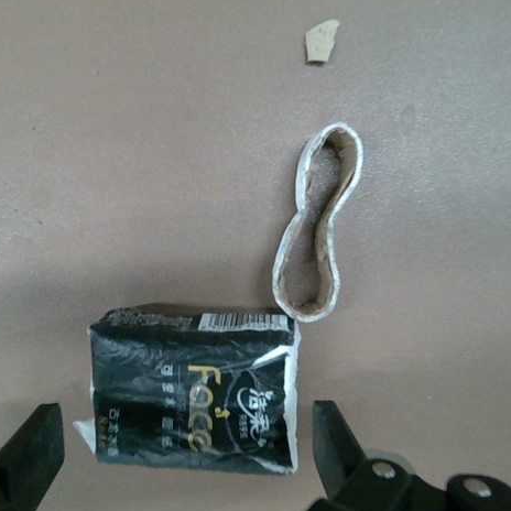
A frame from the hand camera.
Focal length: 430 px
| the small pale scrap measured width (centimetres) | 1.0 |
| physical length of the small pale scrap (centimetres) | 1.6 |
